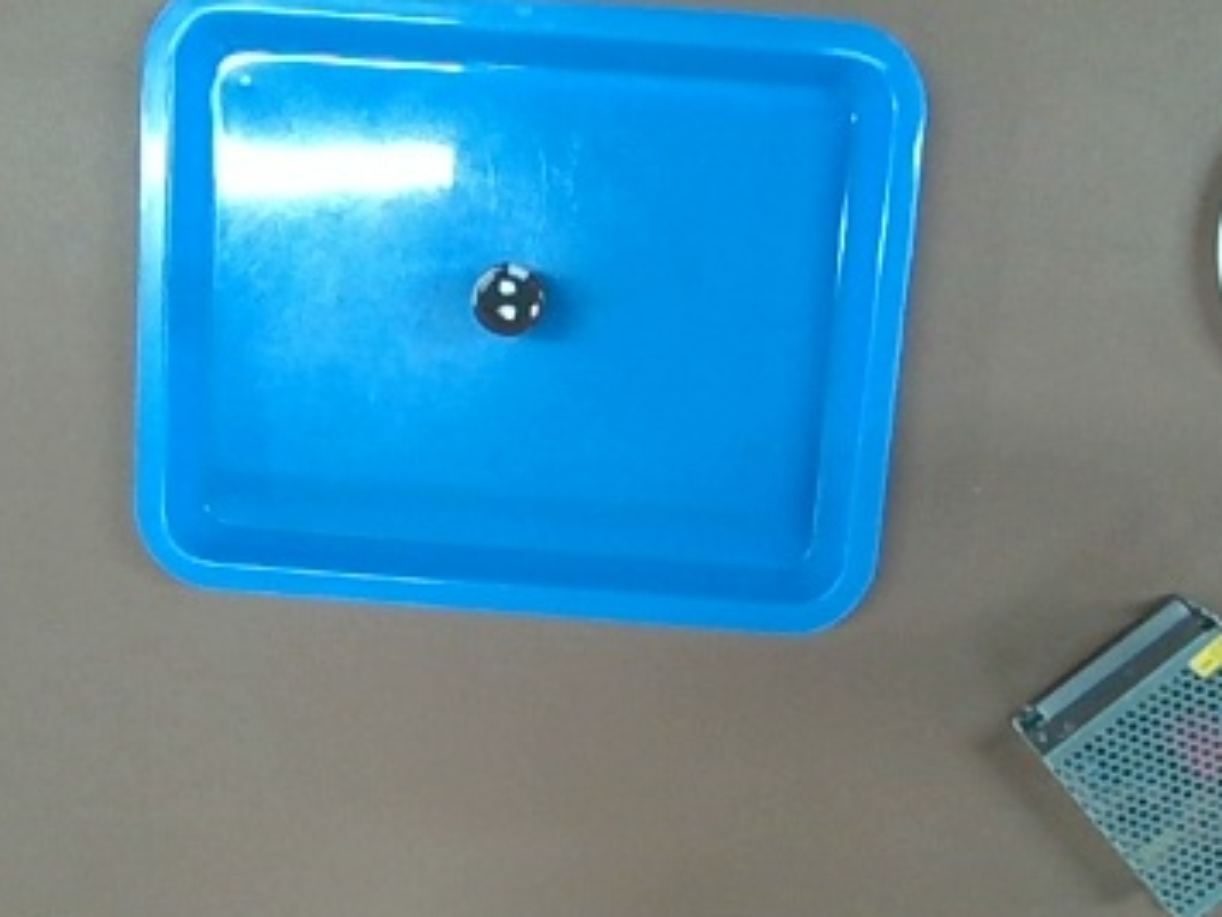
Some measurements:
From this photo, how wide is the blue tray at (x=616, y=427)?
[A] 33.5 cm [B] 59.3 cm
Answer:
A
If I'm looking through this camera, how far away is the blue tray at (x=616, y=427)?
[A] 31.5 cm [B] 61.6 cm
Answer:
B
